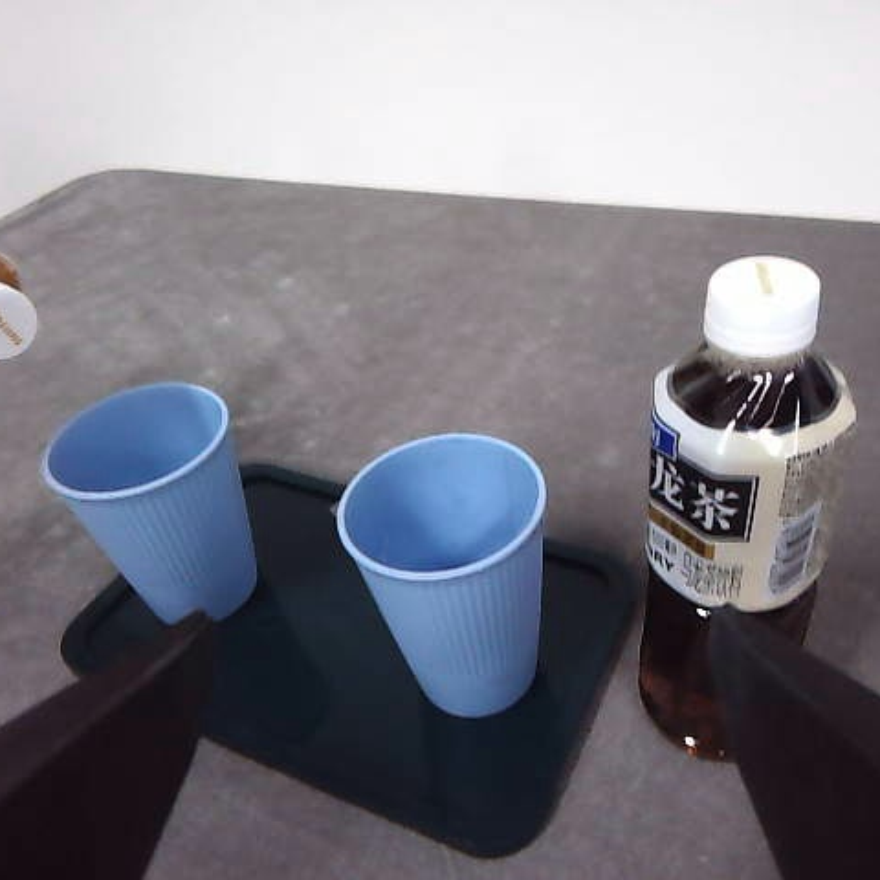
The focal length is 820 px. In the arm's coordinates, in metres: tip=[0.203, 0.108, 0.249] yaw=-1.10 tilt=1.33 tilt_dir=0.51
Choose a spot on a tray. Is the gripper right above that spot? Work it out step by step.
Tray: pixel (319, 701)
Spot straight below the gripper: below the picture
Gap right in the picture ~ -0.103 m
Gap up in the picture ~ 0.160 m
Picture right, in the arm's axes = (cos(yaw), sin(yaw)) = (cos(-1.10), sin(-1.10)) = (0.454, -0.891)
Picture up, in the arm's axes = (-sin(yaw), cos(yaw)) = (0.891, 0.454)
Move = gap right * picture right + gap up * picture up = -0.103 * (0.454, -0.891) + 0.160 * (0.891, 0.454) = (0.096, 0.164) m
New position = tip + move = (0.203, 0.108) + (0.096, 0.164) = (0.299, 0.272) m
Distance to move = sqrt(0.096**2 + 0.164**2) = 0.190 m
Lined up (within 0.02 m)? 0.190 >= 0.02, so no
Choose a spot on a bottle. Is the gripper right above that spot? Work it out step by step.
Bottle: pixel (754, 413)
Spot straight below the gripper: below the picture
Gap right in the picture ~ 0.075 m
Gap up in the picture ~ 0.113 m
Picture right, in the arm's axes = (cos(yaw), sin(yaw)) = (cos(-1.10), sin(-1.10)) = (0.454, -0.891)
Picture up, in the arm's axes = (-sin(yaw), cos(yaw)) = (0.891, 0.454)
Move = gap right * picture right + gap up * picture up = 0.075 * (0.454, -0.891) + 0.113 * (0.891, 0.454) = (0.135, -0.016) m
New position = tip + move = (0.203, 0.108) + (0.135, -0.016) = (0.338, 0.092) m
Distance to move = sqrt(0.135**2 + (-0.016)**2) = 0.136 m
Lined up (within 0.02 m)? 0.136 >= 0.02, so no
